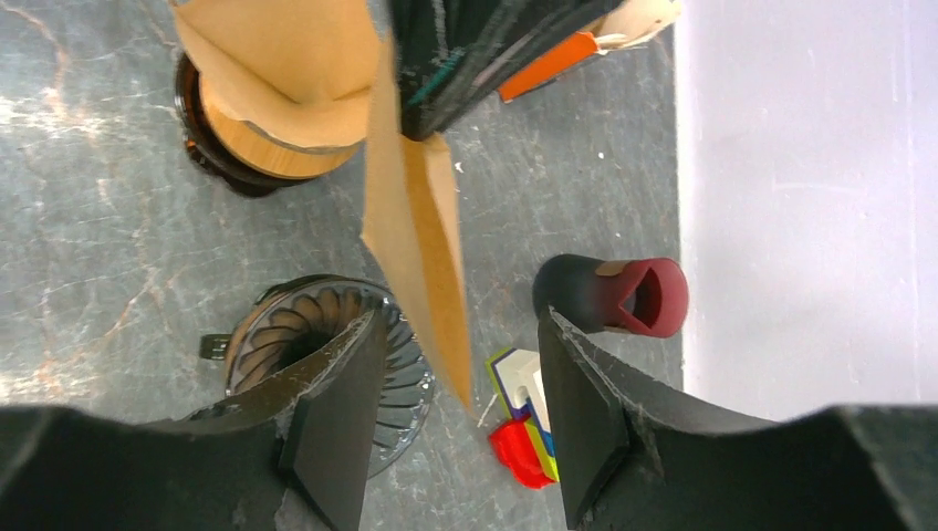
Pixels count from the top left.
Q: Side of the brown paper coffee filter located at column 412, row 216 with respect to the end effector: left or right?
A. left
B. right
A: A
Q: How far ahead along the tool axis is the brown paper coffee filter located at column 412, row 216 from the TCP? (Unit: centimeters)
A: 2.8 centimetres
